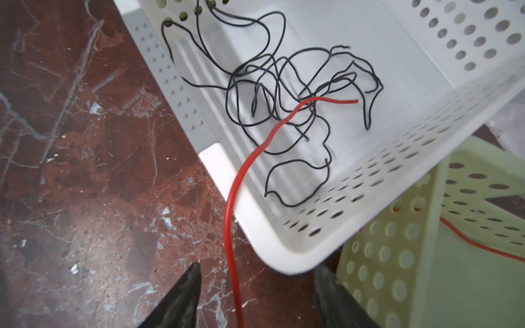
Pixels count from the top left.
> vertically in the picture, does the pale green basket near (420, 278) go down or up to reach the white basket near (422, 99)?
up
> Based on the image, should the gripper go left or right to approach the white basket near (422, 99)?
right
> Tell me whether the pale green basket near (420, 278) has to head closer to the camera or farther from the camera to reach the white basket near (422, 99).
farther
> Which way should someone move the pale green basket near (420, 278) so it appears centred left-to-right in the photo, with the camera unchanged?
left
